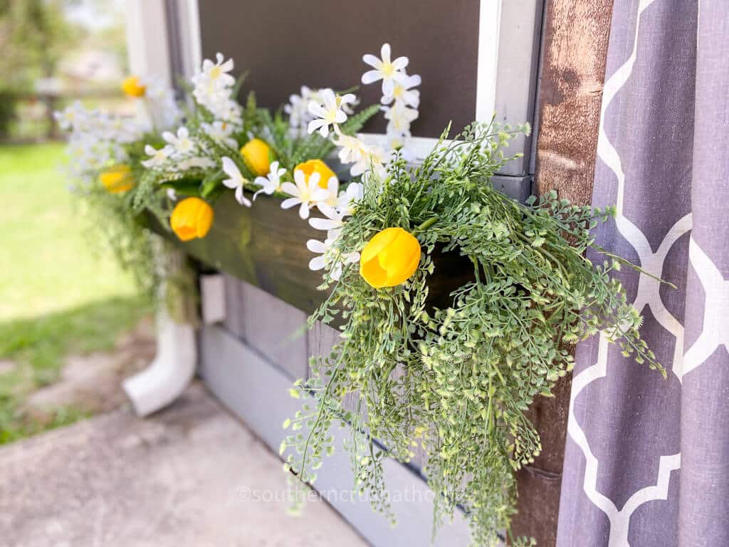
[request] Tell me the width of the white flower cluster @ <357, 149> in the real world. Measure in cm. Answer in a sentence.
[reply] For the white flower cluster @ <357, 149>, the width is 11.4 cm.
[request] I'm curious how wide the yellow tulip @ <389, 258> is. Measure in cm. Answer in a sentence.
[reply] The yellow tulip @ <389, 258> is roughly 5.0 cm across.
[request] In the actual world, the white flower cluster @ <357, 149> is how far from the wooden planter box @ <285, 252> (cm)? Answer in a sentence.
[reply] The direct distance between the white flower cluster @ <357, 149> and the wooden planter box @ <285, 252> works out to 19.1 cm.
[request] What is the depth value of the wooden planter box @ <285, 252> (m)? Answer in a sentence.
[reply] The range from the camera to the wooden planter box @ <285, 252> is 0.968 m.
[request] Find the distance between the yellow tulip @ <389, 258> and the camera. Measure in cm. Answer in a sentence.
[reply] In camera coordinates, the yellow tulip @ <389, 258> has a depth of 74.0 cm.
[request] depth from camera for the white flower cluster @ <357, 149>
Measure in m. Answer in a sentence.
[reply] Seen from the camera, the white flower cluster @ <357, 149> lies at a depth of 0.834 m.
